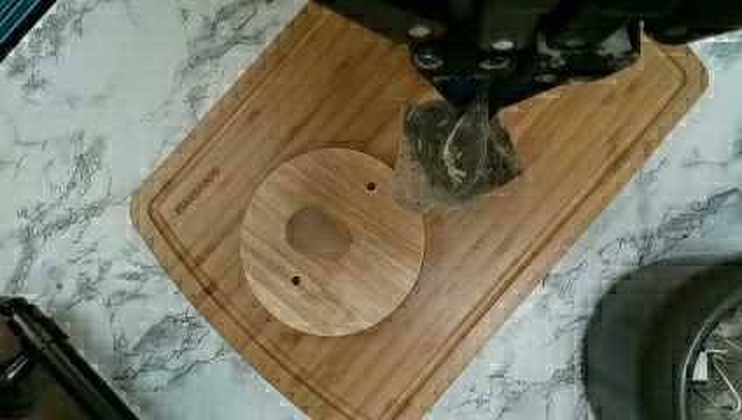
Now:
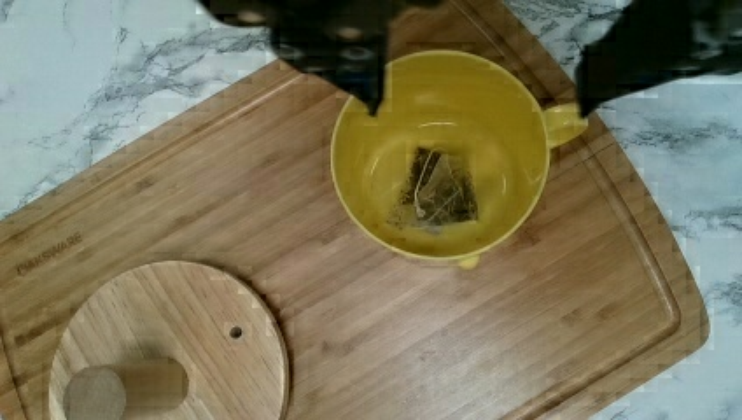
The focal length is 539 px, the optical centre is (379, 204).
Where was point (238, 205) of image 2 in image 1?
[332, 106]
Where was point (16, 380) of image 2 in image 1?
[207, 289]
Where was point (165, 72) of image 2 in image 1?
[231, 32]
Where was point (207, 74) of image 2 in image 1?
[265, 22]
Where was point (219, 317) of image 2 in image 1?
[355, 180]
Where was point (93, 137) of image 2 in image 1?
[192, 99]
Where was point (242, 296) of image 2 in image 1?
[366, 161]
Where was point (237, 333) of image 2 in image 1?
[371, 186]
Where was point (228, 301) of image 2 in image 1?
[357, 167]
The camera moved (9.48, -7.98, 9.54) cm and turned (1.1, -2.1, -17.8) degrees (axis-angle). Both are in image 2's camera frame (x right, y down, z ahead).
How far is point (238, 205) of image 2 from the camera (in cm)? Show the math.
In image 1: (332, 106)
Lens distortion: small
Without the rotation = (332, 106) rotated by (-1.1, 2.1, 17.8) degrees = (382, 110)
Disparity in x = 382 - 238 = 144 px
Pixels from centre = 382 - 379 = 3 px
Depth = (focal length × move right - pixels from centre × move ahead) / disparity = (539 × 9.48 - 3 × 9.54) / 144 = (5109.72 - 28.62) / 144 = 5081.1 / 144 = 35.3 cm
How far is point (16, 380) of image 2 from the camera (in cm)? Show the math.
In image 1: (207, 289)
Lens distortion: small
Without the rotation = (207, 289) rotated by (-1.1, 2.1, 17.8) degrees = (209, 245)
Disparity in x = 209 - 16 = 193 px
Pixels from centre = 209 - 379 = -170 px
Depth = (focal length × move right - pixels from centre × move ahead) / disparity = (539 × 9.48 - (-170) × 9.54) / 193 = (5109.72 - (-1621.8)) / 193 = 6731.52 / 193 = 34.9 cm
